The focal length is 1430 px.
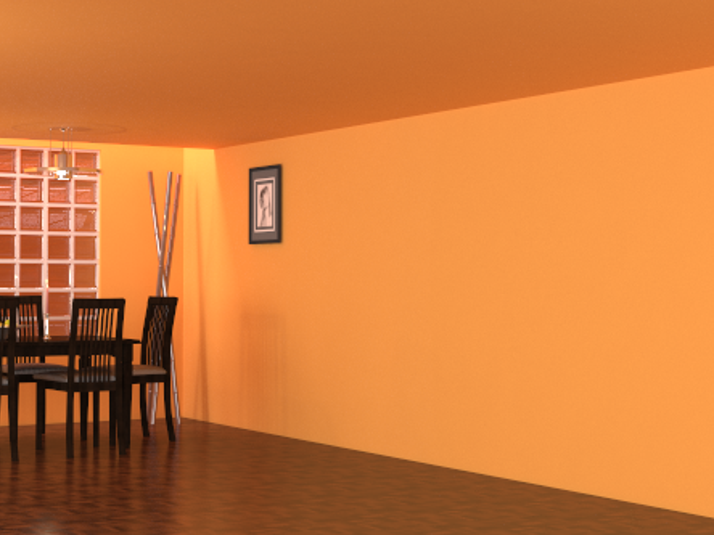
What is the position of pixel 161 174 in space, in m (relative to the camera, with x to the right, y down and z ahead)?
(-1.27, -0.61, 9.17)

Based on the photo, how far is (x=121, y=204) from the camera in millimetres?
9008

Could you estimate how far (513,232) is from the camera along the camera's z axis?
21.3 ft

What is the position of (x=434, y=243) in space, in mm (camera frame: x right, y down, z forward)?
(376, -119, 6989)

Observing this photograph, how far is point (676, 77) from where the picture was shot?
569 cm

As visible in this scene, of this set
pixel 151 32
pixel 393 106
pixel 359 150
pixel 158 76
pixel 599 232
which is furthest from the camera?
pixel 359 150

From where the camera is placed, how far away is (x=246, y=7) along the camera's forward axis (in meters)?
4.24

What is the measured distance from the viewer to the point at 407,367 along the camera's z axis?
7174 millimetres

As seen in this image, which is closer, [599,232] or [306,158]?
[599,232]

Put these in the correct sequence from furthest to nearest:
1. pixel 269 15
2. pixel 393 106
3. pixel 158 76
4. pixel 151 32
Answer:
pixel 393 106
pixel 158 76
pixel 151 32
pixel 269 15

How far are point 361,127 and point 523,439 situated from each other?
1.99 meters

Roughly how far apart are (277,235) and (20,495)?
278 centimetres

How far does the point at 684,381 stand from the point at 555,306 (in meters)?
0.78

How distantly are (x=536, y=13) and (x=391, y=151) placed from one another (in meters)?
2.93

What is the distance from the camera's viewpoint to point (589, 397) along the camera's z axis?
6.09 m

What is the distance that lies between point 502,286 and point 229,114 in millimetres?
1614

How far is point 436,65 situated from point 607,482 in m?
1.90

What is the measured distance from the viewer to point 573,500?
592 cm

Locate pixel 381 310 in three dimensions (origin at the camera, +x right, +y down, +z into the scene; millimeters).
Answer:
(125, 222, 7363)

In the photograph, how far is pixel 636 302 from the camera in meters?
5.86

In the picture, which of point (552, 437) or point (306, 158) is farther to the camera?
point (306, 158)

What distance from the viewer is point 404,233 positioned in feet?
23.6
